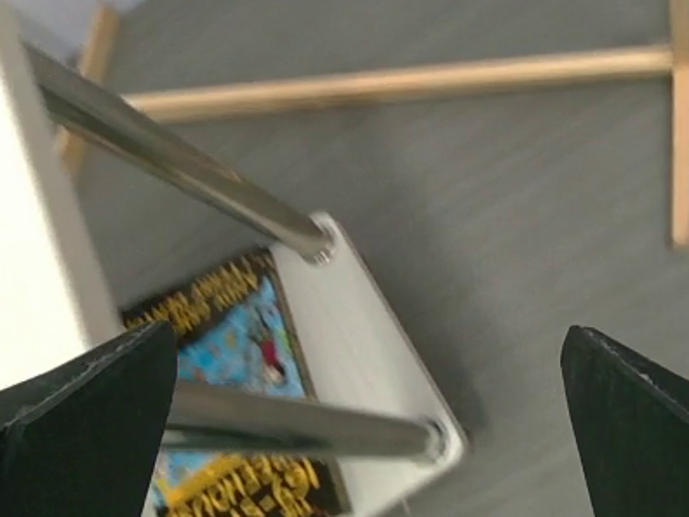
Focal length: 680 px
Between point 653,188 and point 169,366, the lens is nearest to point 169,366.
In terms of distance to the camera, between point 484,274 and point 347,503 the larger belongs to point 484,274.
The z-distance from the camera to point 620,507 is 0.112 metres.
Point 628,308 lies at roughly 0.445 metres from the camera.
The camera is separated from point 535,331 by 0.468 metres.
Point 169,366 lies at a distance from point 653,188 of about 0.403 metres.
